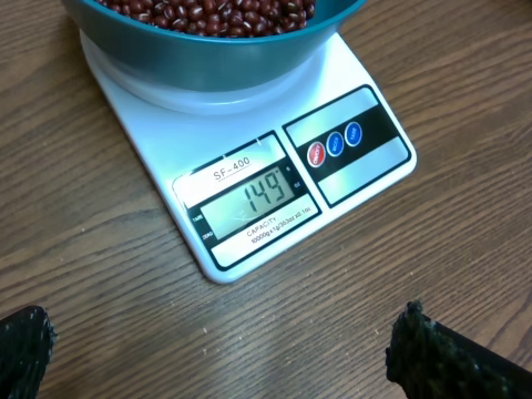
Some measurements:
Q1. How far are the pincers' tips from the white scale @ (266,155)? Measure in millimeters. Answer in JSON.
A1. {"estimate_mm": 128}

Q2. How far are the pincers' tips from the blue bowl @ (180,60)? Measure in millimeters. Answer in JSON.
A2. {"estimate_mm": 102}

